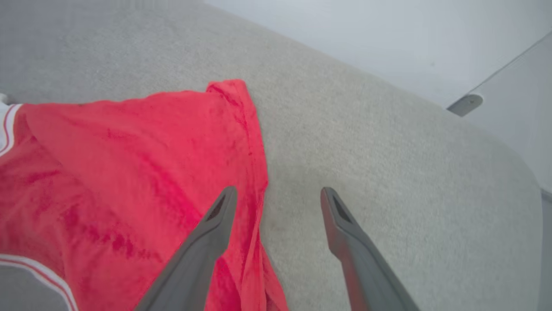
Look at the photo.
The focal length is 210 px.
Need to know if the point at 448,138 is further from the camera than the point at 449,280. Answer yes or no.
yes

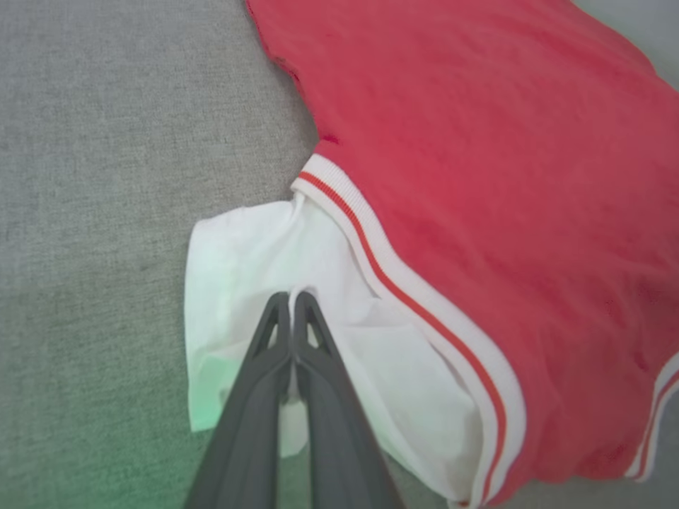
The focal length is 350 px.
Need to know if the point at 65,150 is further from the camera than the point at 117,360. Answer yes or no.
yes

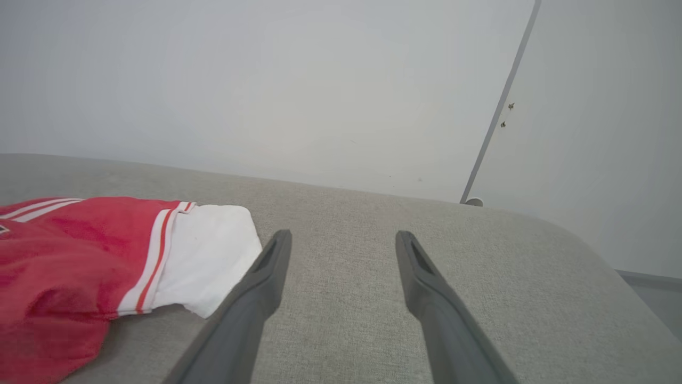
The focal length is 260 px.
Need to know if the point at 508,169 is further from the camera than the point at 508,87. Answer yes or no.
yes

